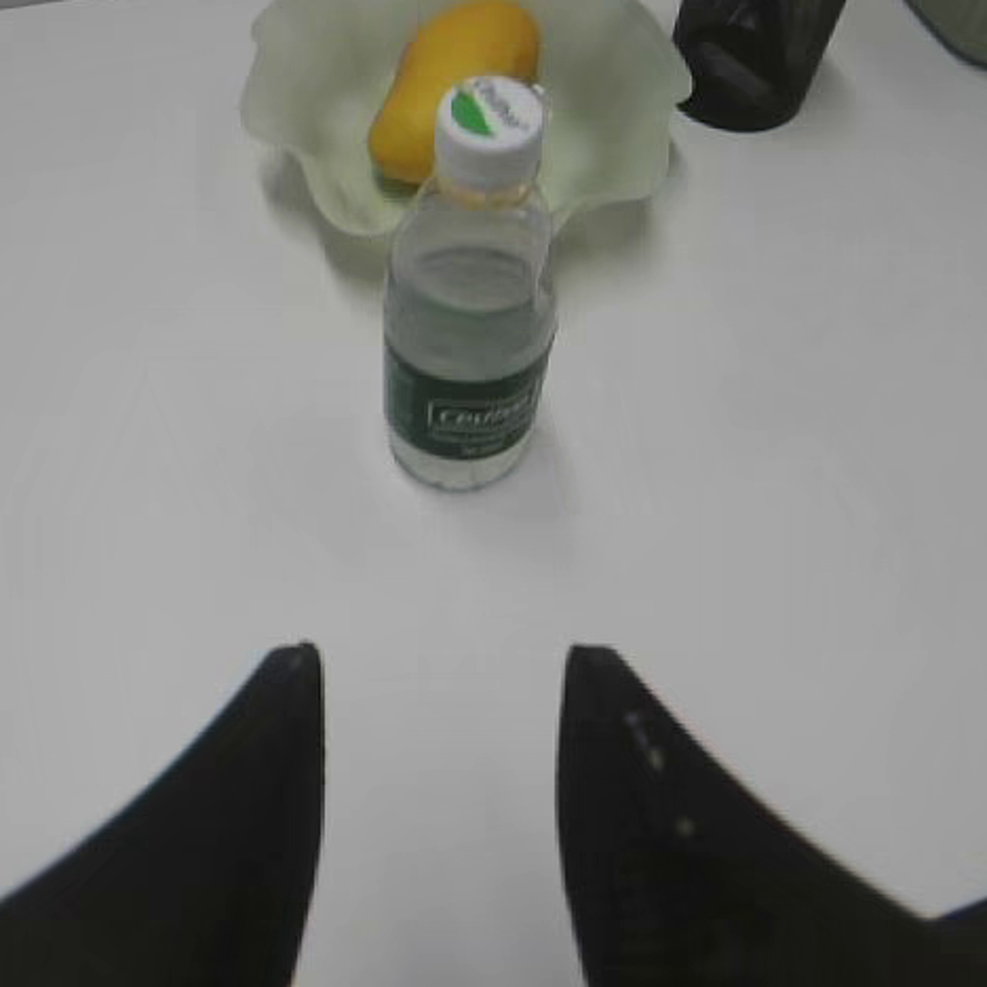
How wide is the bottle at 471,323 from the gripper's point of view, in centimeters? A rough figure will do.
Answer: 5 centimeters
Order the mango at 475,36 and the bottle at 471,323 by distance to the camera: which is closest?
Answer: the bottle
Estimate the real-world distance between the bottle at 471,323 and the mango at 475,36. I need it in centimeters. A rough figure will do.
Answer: 23 centimeters
